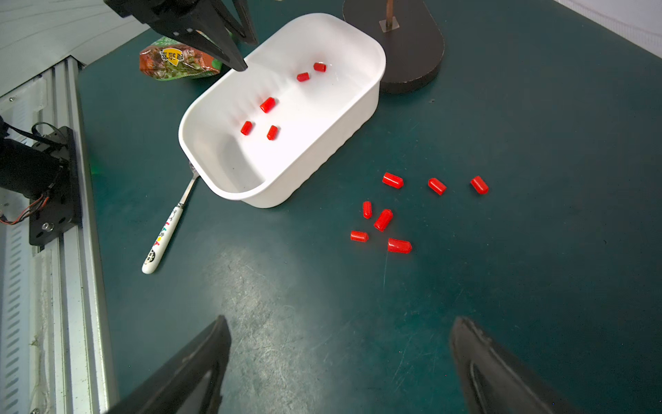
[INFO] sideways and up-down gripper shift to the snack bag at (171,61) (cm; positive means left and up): (25, 11)
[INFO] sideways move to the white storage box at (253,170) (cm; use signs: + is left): 12
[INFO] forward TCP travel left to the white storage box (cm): 25
